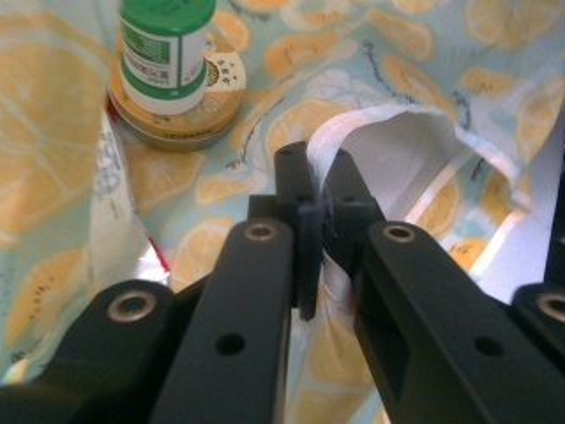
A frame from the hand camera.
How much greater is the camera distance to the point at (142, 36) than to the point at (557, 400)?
10.9 centimetres
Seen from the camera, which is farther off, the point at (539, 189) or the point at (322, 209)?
The point at (539, 189)
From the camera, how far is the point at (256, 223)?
8.1 centimetres
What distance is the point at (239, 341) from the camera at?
5.4 centimetres
